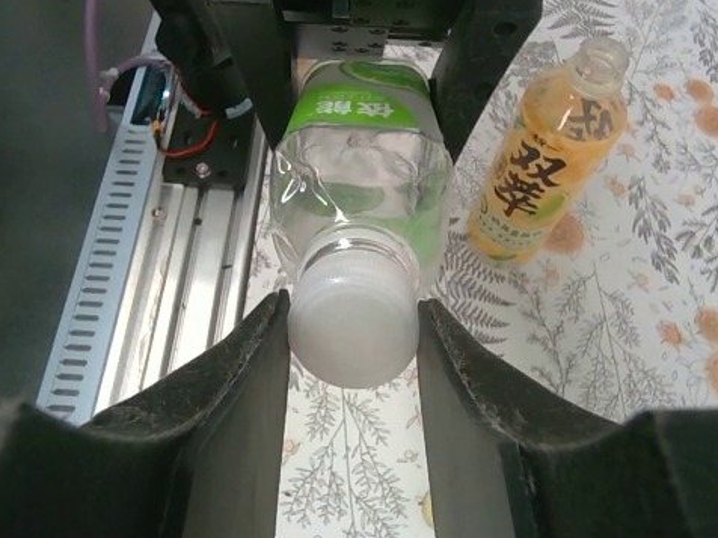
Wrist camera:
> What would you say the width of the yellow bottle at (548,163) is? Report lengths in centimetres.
5.7 centimetres
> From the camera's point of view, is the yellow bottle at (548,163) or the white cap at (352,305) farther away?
the yellow bottle
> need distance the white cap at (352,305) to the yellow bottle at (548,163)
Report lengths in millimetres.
254 millimetres
